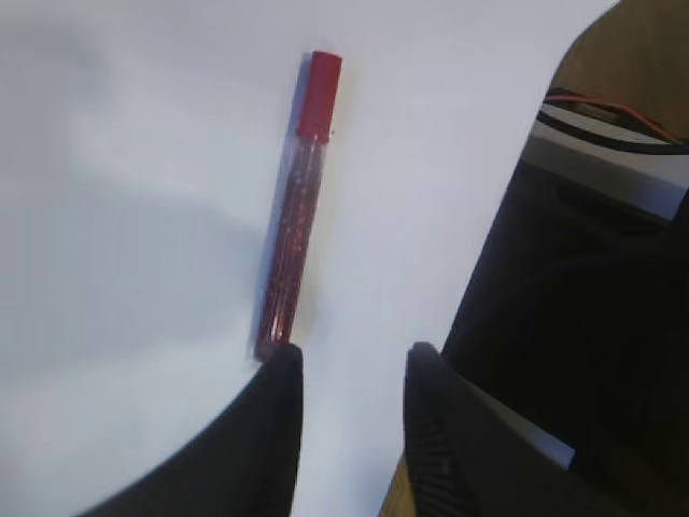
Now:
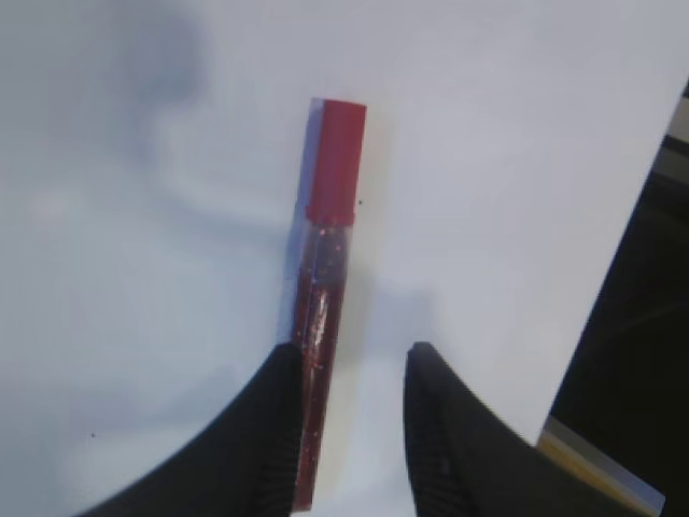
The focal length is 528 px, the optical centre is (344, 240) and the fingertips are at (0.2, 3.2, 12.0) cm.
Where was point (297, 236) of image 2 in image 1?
[287, 150]
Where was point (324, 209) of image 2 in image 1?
[308, 128]
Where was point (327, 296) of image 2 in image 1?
[307, 196]
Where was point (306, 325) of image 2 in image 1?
[290, 214]
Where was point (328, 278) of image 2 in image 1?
[308, 182]
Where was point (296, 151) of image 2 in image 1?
[290, 89]
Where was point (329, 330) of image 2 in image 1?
[307, 220]
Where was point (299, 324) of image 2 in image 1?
[286, 213]
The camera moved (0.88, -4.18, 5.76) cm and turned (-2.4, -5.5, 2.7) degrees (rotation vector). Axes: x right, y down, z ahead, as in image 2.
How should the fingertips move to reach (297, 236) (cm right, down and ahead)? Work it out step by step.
Same point in image 1: (287, 150)
Lens distortion: small
Without the rotation = (287, 150) rotated by (2.4, 5.5, -2.7) degrees = (333, 129)
Parallax in y = 129 - 236 = -107 px
Pixels from centre = 129 - 240 = -111 px
Depth = (focal length · move down - pixels from centre · move ahead) / parallax = (528 · (-4.18) - (-111) · 5.76) / (-107) = (-2207.04 - (-639.36)) / (-107) = -1567.68 / (-107) = 14.7 cm
Right of the camera = (x - centre x) · depth / focal length = (297 - 344) · 14.7 / 528 = -1.3 cm
Down from the camera = (y - centre y) · depth / focal length = (236 - 240) · 14.7 / 528 = -0.1 cm
From the fingertips = (right, down, depth) - fingertips = (-1.3, -0.1, 14.7) - (0.2, 3.2, 12.0) = (-1.5, -3.3, 2.7) cm
Between the fingers? no
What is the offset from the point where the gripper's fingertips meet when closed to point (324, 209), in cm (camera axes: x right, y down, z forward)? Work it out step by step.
Same point in image 1: (308, 128)
Lens distortion: small
Without the rotation = (308, 128) rotated by (2.4, 5.5, -2.7) degrees = (353, 106)
Parallax in y = 106 - 209 = -103 px
Pixels from centre = 106 - 240 = -134 px
Depth = (focal length · move down - pixels from centre · move ahead) / parallax = (528 · (-4.18) - (-134) · 5.76) / (-103) = (-2207.04 - (-771.84)) / (-103) = -1435.2 / (-103) = 13.9 cm
Right of the camera = (x - centre x) · depth / focal length = (324 - 344) · 13.9 / 528 = -0.5 cm
Down from the camera = (y - centre y) · depth / focal length = (209 - 240) · 13.9 / 528 = -0.8 cm
From the fingertips = (right, down, depth) - fingertips = (-0.5, -0.8, 13.9) - (0.2, 3.2, 12.0) = (-0.7, -4.0, 1.9) cm
Between the fingers? no
